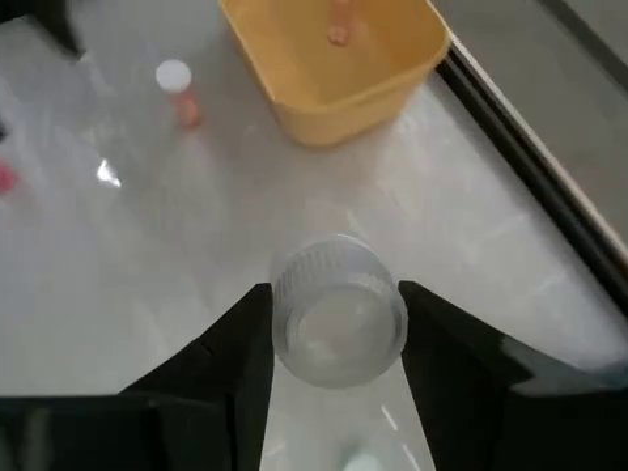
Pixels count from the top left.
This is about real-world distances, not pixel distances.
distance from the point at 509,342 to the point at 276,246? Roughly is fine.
About 279 millimeters apart.
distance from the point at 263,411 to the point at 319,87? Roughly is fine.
About 357 millimeters apart.
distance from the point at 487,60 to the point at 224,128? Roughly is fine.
About 1280 millimeters apart.
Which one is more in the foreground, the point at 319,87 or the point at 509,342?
the point at 509,342
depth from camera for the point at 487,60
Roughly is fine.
Roughly 1382 millimeters from the viewpoint.
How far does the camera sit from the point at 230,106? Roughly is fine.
Its depth is about 387 millimeters.
